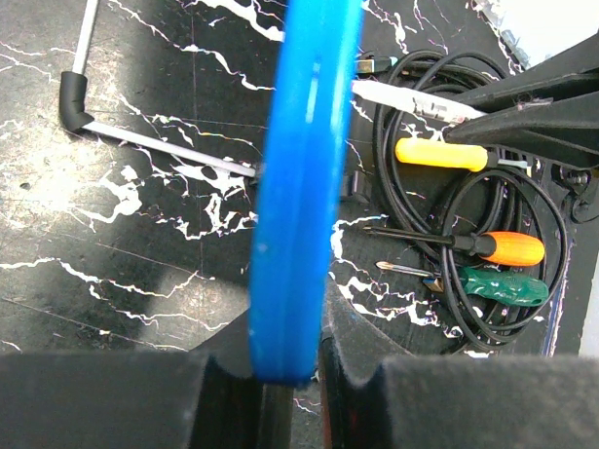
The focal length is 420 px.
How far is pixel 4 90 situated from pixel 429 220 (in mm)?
268

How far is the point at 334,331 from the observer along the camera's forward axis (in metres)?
0.090

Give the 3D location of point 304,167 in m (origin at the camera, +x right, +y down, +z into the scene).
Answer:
(0.001, -0.007, 0.053)

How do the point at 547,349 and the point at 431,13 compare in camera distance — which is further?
the point at 547,349

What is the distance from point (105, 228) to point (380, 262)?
0.564ft

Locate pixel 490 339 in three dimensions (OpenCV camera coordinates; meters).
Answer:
(0.151, 0.091, 0.325)

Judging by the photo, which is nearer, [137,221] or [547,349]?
[137,221]

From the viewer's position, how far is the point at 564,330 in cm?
40.0

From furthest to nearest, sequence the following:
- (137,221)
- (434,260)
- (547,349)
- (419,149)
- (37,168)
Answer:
(547,349)
(434,260)
(419,149)
(137,221)
(37,168)

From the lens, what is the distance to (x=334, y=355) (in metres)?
0.076

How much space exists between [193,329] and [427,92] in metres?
0.235

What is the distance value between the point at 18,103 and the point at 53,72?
0.070 feet

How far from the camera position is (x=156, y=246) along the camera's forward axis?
0.220 metres

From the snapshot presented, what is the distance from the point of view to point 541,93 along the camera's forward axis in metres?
0.193

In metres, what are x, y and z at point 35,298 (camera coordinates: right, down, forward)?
(-0.120, 0.034, 0.193)

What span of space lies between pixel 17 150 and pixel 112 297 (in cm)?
8.0

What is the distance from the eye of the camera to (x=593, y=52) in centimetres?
17.4

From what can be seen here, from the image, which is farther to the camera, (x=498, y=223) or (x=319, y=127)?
(x=498, y=223)

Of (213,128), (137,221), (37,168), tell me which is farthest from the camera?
(213,128)

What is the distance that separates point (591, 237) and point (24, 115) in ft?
1.640

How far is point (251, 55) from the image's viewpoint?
249 mm

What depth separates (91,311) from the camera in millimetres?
204

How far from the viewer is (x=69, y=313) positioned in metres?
0.199
